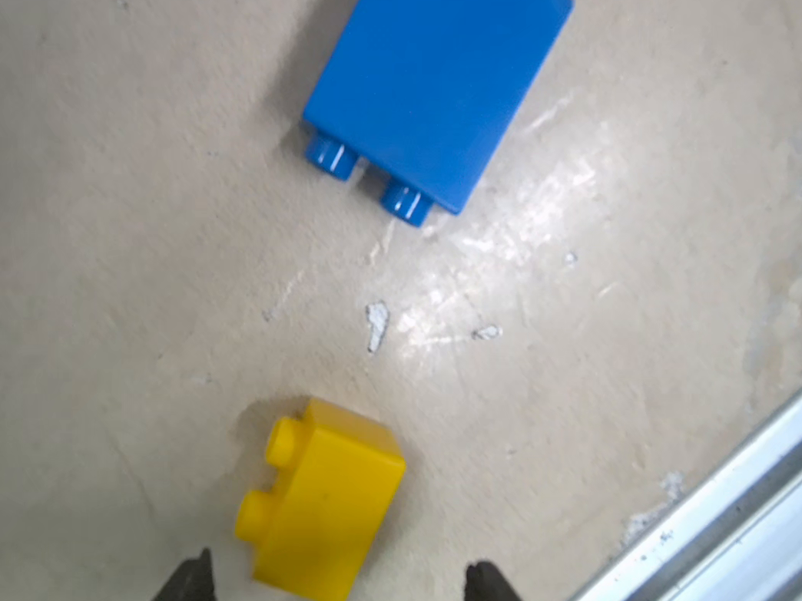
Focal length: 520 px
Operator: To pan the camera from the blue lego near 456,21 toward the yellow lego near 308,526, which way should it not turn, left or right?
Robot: Right
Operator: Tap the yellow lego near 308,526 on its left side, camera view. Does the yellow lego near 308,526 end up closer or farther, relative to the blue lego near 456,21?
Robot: Closer
